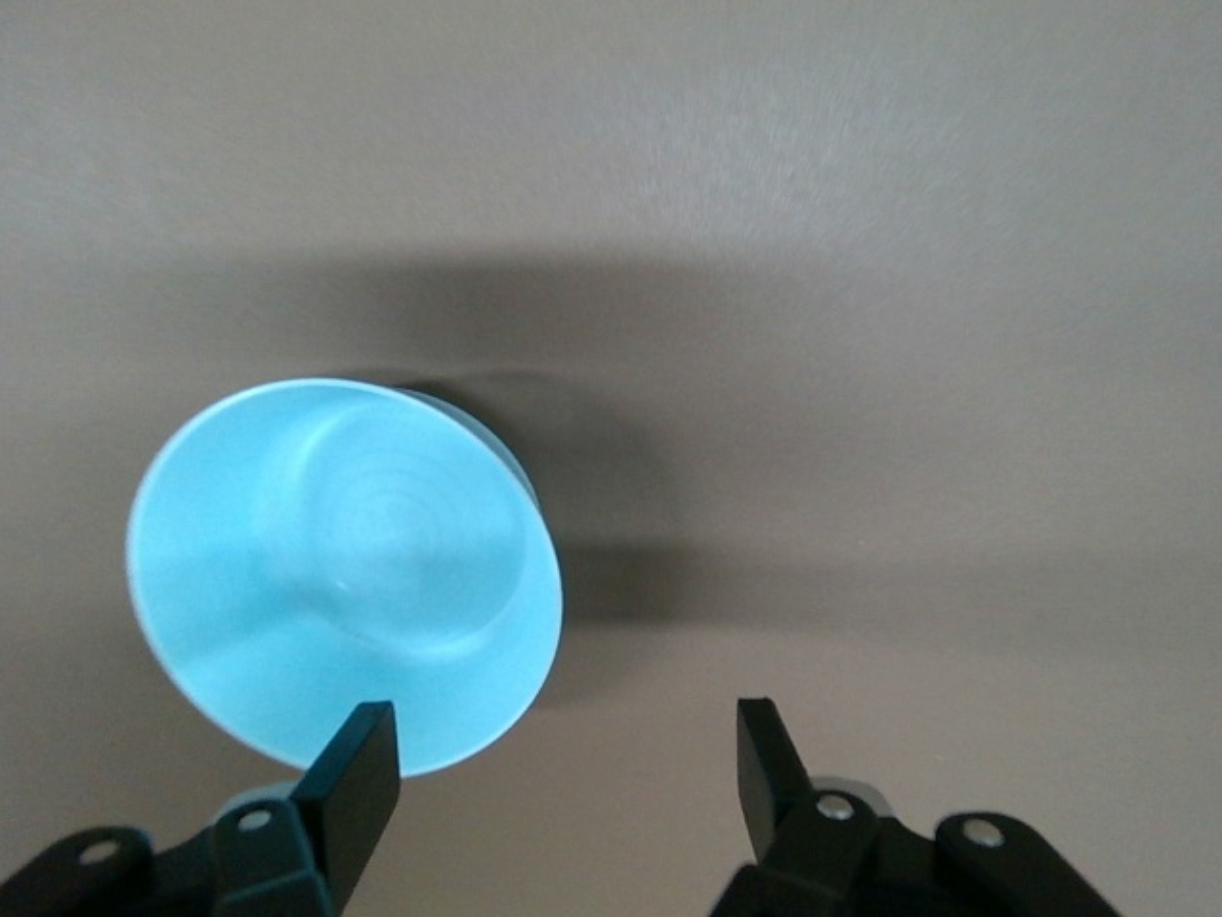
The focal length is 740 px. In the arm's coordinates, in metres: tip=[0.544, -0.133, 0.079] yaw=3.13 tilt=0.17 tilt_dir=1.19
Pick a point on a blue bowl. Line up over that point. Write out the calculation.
Blue bowl: at (340, 549)
Going straight down, the gripper lands at: (597, 564)
Error right in the image ≈ -0.088 m
Error up in the image ≈ 0.005 m
Image right, in the arm's axes = (cos(yaw), sin(yaw)) = (cos(3.13), sin(3.13)) = (-1.000, 0.012)
Image up, in the arm's axes = (-sin(yaw), cos(yaw)) = (-0.012, -1.000)
Move = error right × image right + error up × image up = -0.088 × (-1.000, 0.012) + 0.005 × (-0.012, -1.000) = (0.088, -0.006) m
New position = tip + move = (0.544, -0.133) + (0.088, -0.006) = (0.632, -0.139) m
Length of the move = √(0.088² + (-0.006)²) = 0.088 m
Already lined up (within 0.02 m)? 0.088 ≥ 0.02, so no
